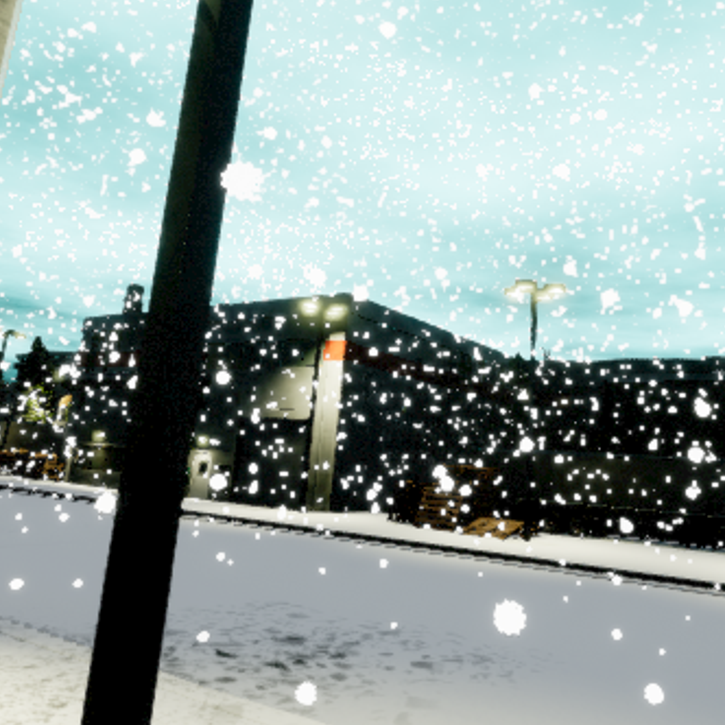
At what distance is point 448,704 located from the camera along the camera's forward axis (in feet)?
28.4

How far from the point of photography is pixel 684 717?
8.56 m

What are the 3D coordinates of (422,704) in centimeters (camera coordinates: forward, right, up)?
(860, 76, -396)

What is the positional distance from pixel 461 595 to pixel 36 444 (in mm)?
51793

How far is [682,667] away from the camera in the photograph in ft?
35.7

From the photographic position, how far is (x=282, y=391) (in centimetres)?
3790

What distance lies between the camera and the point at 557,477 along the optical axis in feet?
114

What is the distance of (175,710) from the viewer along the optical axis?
7251 millimetres

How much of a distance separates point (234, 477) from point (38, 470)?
16.4 metres

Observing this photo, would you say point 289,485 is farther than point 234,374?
No

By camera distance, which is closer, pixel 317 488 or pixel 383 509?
pixel 317 488

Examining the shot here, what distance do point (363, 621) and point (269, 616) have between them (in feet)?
5.37

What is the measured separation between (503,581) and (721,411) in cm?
2211

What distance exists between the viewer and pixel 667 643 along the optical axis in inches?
489

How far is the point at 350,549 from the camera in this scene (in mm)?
23333

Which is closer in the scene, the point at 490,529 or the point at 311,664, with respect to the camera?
the point at 311,664

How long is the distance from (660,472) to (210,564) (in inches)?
872

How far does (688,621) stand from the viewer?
14.5 metres

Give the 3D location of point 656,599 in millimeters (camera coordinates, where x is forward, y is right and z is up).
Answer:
(16987, 7185, -5653)

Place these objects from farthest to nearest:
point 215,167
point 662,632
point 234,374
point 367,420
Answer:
point 234,374 → point 367,420 → point 662,632 → point 215,167

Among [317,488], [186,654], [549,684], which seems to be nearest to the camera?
[549,684]

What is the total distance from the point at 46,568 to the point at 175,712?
34.7ft

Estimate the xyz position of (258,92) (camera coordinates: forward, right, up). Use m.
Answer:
(12.87, -1.89, 5.10)
